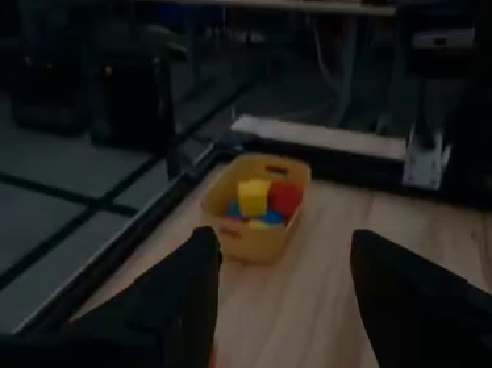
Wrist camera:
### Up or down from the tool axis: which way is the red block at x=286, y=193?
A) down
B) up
A

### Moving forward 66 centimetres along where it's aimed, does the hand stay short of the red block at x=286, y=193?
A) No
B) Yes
A

